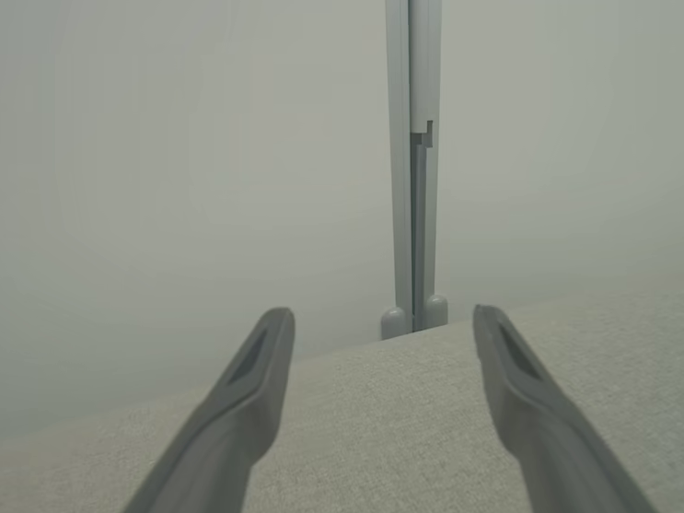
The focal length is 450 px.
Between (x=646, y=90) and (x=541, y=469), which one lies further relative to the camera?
(x=646, y=90)

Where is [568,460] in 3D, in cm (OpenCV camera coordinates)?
(3.4, 3.0, 6.2)

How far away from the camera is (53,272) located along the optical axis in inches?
20.39

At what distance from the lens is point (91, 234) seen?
0.517 metres

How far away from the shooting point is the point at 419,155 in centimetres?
62.0

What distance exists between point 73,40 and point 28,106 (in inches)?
2.99

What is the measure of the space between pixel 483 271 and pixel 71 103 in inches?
22.62

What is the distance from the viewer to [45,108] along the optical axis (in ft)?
1.539

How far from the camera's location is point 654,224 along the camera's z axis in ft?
2.564

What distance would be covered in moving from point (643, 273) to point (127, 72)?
87.3cm

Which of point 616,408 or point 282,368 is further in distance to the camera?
point 616,408

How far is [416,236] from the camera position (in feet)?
2.165

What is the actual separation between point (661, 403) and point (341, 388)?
20.5 centimetres

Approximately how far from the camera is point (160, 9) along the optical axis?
1.549 feet

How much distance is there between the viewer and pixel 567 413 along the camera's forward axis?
0.228 feet

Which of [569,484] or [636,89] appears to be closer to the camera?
[569,484]

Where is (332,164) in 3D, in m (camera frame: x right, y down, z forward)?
(-0.010, -0.113, 0.577)

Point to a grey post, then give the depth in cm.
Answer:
[420,121], 60.4 cm
